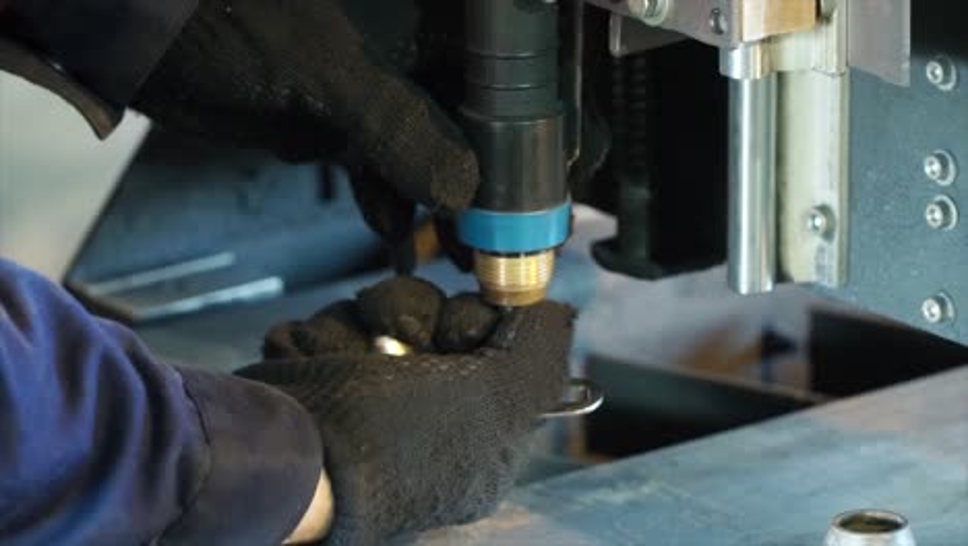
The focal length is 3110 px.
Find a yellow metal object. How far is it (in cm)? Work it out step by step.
Location: (513, 278)
Endpoints: (478, 278), (553, 274)
Size in pixels = sqrt((553 - 478)^2 + (278 - 274)^2) = 75 px
Physical size: about 3.4 cm
Distance from the camera = focal length * physical size / size in pixels = 3110 * 3.4 / 75 = 141.0 cm
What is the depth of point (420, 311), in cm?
144.2
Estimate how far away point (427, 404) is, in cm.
137.9
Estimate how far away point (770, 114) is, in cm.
139.1
